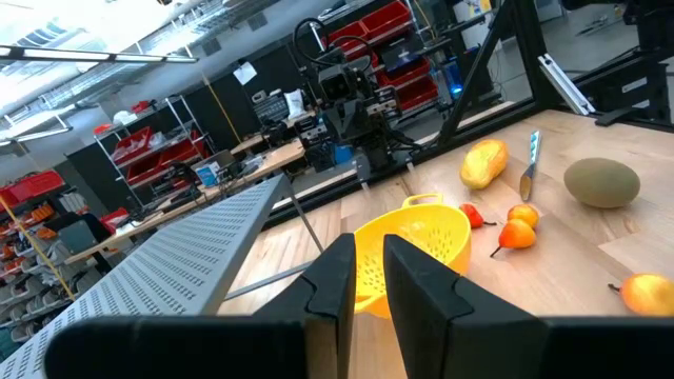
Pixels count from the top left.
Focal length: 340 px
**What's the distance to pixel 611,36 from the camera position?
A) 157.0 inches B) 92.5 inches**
A

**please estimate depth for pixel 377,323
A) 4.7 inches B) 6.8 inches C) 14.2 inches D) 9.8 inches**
C

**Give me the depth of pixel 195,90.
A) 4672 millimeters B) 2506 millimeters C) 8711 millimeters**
A

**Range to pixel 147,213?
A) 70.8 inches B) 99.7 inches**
B

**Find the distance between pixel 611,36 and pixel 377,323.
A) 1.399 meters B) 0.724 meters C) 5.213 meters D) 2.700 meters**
C

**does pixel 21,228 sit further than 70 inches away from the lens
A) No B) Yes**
B

